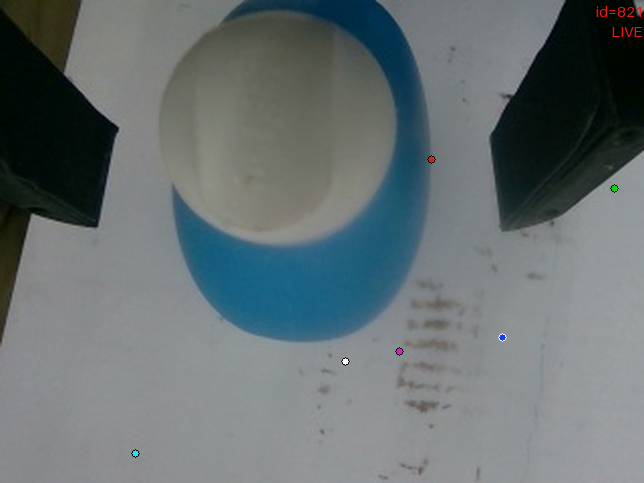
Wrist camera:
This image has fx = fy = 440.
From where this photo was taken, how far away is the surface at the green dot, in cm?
23.7 cm
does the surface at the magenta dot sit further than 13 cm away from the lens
yes
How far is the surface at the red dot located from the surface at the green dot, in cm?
10.6 cm
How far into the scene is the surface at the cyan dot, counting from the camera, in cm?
24.7 cm
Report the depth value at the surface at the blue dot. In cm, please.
23.7 cm
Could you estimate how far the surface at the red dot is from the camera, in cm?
24.2 cm
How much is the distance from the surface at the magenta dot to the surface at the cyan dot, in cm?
15.7 cm
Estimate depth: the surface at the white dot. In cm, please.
24.2 cm
